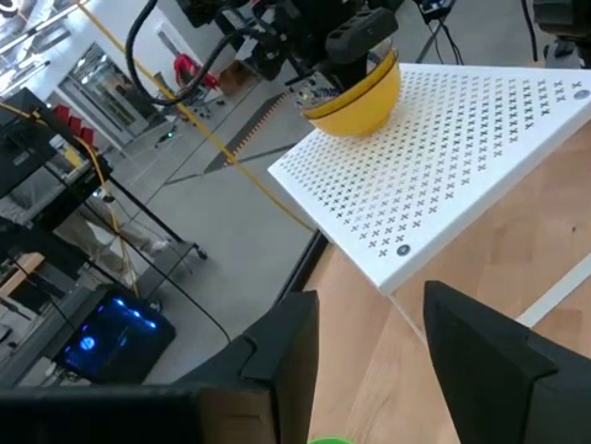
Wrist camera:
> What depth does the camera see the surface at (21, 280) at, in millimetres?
2249 millimetres or so.
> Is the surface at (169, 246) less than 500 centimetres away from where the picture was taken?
yes
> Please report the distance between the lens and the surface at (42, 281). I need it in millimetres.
Roughly 2370 millimetres.
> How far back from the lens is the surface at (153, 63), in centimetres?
Depth: 521.5 centimetres.
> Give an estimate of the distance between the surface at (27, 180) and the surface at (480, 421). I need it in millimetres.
approx 2800 millimetres
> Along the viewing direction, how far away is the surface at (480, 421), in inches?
2.8 inches, roughly.
